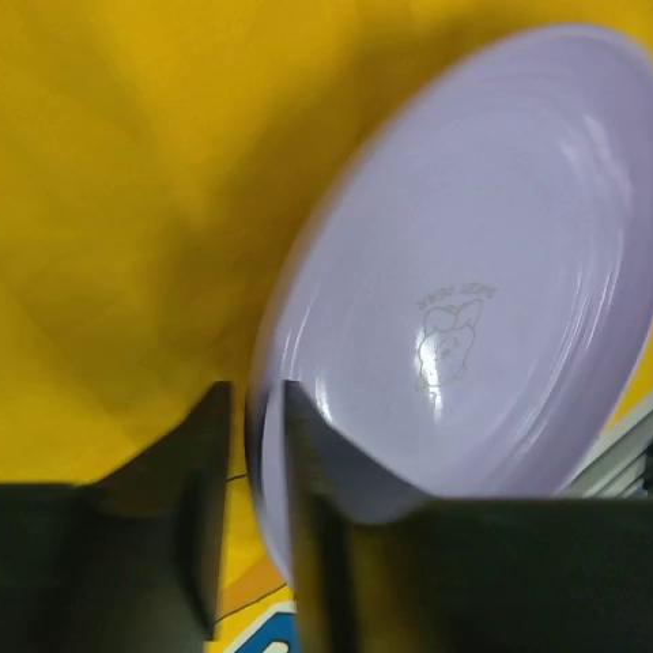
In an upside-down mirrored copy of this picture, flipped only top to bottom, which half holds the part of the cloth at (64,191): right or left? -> left
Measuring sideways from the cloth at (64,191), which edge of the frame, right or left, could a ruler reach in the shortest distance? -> left
